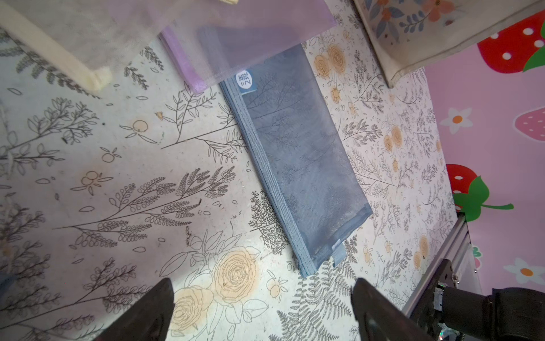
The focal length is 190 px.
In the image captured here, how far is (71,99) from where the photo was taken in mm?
113

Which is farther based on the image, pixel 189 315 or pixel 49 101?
pixel 189 315

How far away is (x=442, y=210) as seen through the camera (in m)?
0.42

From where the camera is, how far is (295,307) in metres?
0.18

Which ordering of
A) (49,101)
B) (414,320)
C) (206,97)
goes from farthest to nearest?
(414,320) > (206,97) > (49,101)

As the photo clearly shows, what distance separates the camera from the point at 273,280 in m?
0.17

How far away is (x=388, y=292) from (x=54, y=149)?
37.6 centimetres

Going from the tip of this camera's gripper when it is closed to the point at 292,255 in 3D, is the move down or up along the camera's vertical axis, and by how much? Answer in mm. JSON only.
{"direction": "down", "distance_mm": 22}

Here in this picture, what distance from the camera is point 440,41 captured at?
270 mm

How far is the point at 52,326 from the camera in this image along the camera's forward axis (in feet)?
0.32

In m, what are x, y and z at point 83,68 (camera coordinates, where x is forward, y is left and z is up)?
(0.115, 0.110, 0.061)

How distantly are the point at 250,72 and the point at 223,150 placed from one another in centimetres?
7.8

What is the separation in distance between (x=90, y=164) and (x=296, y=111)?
7.03 inches

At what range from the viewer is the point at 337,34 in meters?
0.27

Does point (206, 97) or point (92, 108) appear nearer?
point (92, 108)

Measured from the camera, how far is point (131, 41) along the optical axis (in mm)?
132

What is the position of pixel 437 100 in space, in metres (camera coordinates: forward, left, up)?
(0.485, -0.438, 0.182)

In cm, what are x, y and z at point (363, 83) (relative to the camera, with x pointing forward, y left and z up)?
(29.5, -15.1, 13.5)

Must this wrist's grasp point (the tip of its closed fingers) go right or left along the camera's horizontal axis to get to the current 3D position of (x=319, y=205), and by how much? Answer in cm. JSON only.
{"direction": "right", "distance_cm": 6.0}

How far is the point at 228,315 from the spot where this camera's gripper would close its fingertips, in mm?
79

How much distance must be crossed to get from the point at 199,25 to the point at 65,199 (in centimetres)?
15.2

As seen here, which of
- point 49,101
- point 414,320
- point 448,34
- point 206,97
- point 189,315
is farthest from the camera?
point 414,320

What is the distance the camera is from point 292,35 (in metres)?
0.22

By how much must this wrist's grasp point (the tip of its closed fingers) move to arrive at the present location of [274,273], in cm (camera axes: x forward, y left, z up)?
(8.0, -0.8, -3.3)

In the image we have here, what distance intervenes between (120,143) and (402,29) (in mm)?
395

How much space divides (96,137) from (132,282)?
0.09 meters

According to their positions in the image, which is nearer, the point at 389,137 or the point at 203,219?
the point at 203,219
